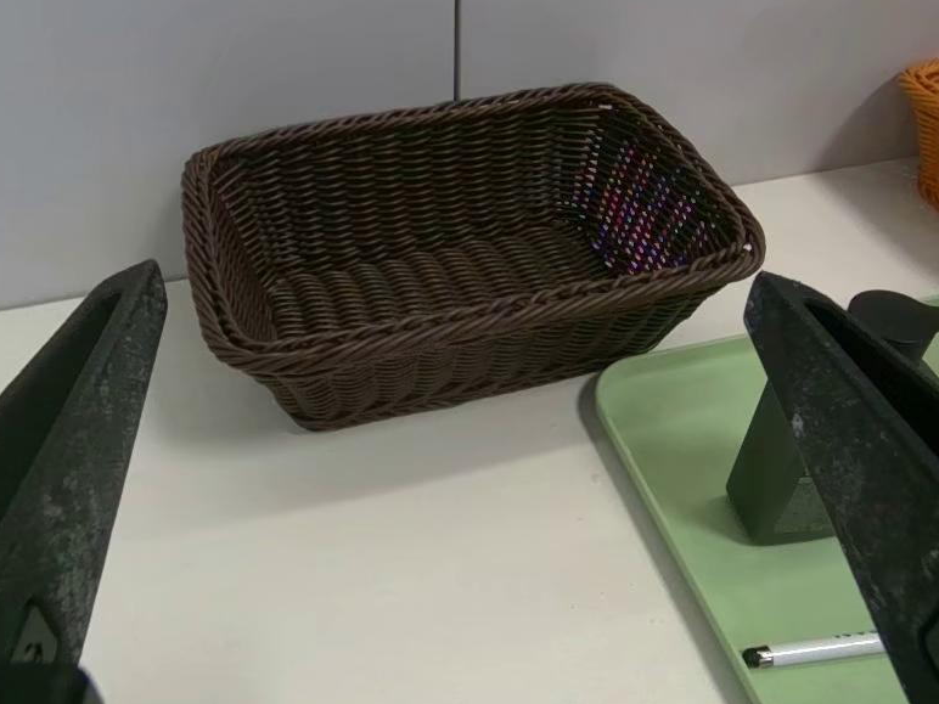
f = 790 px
In camera coordinates, the dark brown basket has a depth of 553 mm.
The span of the dark brown basket along its longest direction is 296 mm.
